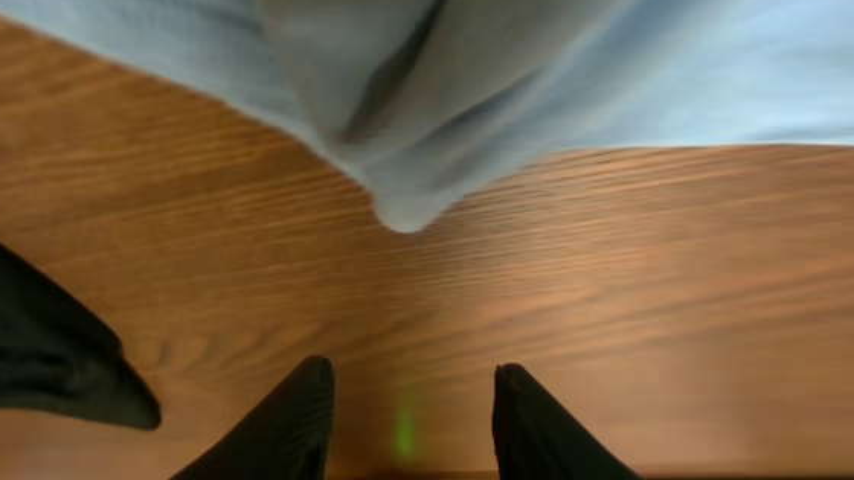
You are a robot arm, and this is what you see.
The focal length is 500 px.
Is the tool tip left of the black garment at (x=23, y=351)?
No.
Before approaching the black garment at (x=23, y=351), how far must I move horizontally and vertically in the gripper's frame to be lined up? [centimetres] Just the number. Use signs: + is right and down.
-19.2, 9.7
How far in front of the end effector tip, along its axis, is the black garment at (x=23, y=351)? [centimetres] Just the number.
11.3
